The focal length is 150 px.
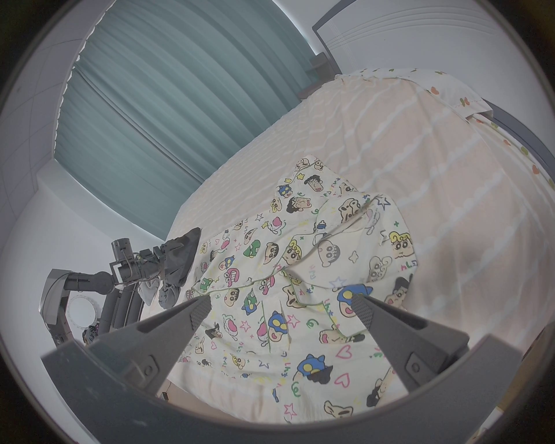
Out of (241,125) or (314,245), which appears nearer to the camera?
(314,245)

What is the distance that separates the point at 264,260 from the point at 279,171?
1.088 ft

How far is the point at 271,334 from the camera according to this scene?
0.724 feet

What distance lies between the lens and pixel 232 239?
443mm

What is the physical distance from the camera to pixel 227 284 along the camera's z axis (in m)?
0.350

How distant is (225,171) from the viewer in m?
1.036

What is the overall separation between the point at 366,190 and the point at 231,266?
1.187 feet

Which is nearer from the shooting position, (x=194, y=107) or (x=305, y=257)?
(x=305, y=257)

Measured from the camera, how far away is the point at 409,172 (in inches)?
8.11

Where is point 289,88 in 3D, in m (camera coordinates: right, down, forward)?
(0.119, -1.250, 1.118)

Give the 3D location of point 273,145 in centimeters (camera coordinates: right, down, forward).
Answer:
(-1.7, -39.5, 72.4)

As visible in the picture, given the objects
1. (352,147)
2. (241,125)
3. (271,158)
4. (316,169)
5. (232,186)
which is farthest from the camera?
(241,125)

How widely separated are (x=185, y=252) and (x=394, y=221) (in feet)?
2.319

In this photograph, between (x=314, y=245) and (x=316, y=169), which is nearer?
(x=314, y=245)

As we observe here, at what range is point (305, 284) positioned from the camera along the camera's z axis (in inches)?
9.62

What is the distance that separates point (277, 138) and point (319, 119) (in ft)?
1.120

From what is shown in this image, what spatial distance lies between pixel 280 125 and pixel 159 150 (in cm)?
139.8

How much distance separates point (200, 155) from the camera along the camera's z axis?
56.96 inches

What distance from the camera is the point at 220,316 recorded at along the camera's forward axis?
30.7cm

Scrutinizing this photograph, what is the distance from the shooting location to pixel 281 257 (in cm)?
28.2

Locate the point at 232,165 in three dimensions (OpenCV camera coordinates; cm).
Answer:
(-32.3, -40.5, 101.7)

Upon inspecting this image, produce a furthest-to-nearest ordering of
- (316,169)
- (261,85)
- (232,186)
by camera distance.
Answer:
(261,85) > (232,186) > (316,169)

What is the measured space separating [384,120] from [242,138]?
1437 millimetres
